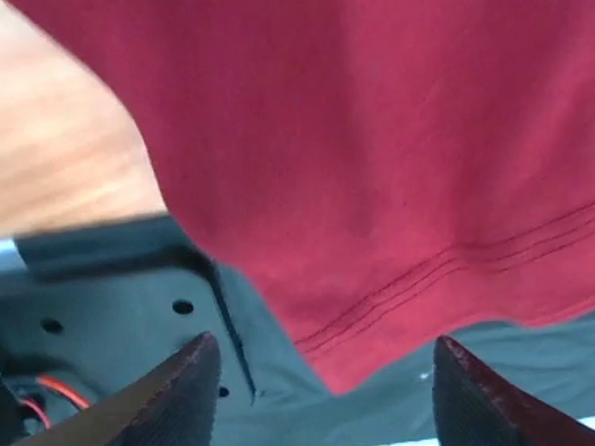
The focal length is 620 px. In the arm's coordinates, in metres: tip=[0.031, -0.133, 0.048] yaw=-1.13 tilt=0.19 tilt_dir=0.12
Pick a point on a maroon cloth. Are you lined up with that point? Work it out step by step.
Maroon cloth: pixel (435, 106)
Spot straight below the gripper: (317, 259)
Error right in the picture ≈ 0.029 m
Error up in the picture ≈ 0.046 m
Picture right, in the arm's axes = (cos(yaw), sin(yaw)) = (cos(-1.13), sin(-1.13)) = (0.427, -0.904)
Picture up, in the arm's axes = (-sin(yaw), cos(yaw)) = (0.904, 0.427)
Move = error right × picture right + error up × picture up = 0.029 × (0.427, -0.904) + 0.046 × (0.904, 0.427) = (0.054, -0.007) m
Target = tip + move = (0.031, -0.133) + (0.054, -0.007) = (0.085, -0.140) m
Distance to move = √(0.054² + (-0.007)²) = 0.054 m
Lined up (within 0.02 m)? 0.054 ≥ 0.02, so no
